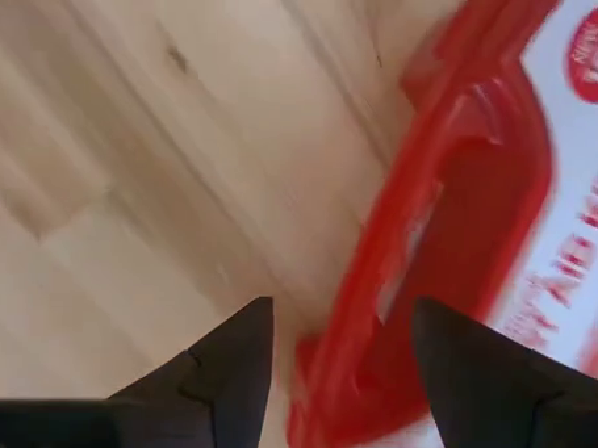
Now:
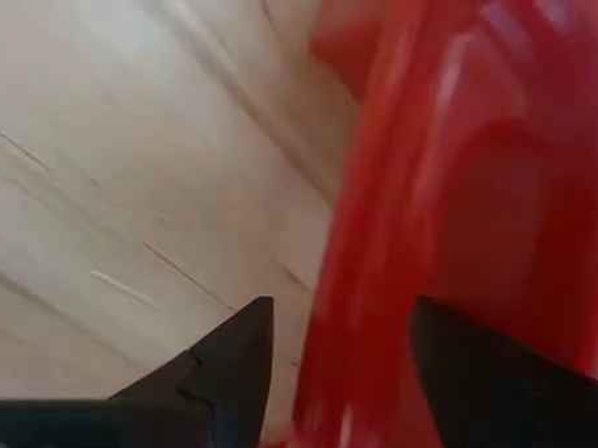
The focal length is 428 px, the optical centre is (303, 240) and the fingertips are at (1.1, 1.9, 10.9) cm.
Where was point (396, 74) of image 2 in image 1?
[431, 108]
